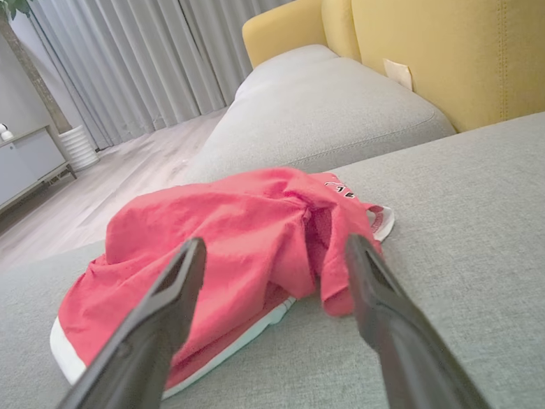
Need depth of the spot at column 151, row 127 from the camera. Approximately 3908mm.
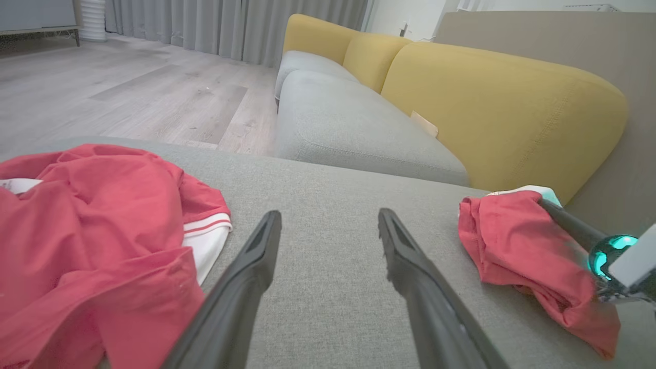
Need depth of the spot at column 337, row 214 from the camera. Approximately 307mm.
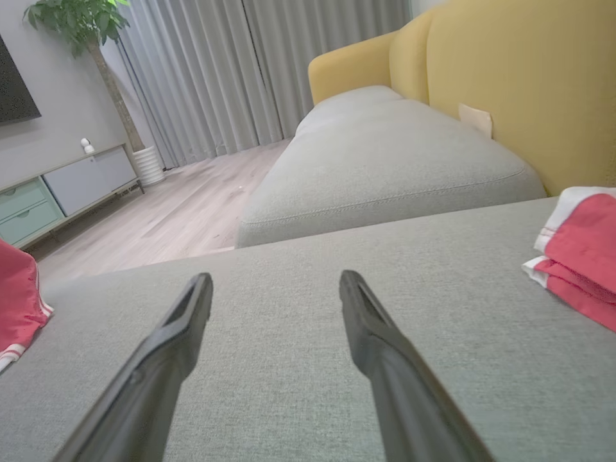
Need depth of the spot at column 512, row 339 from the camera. Approximately 194mm.
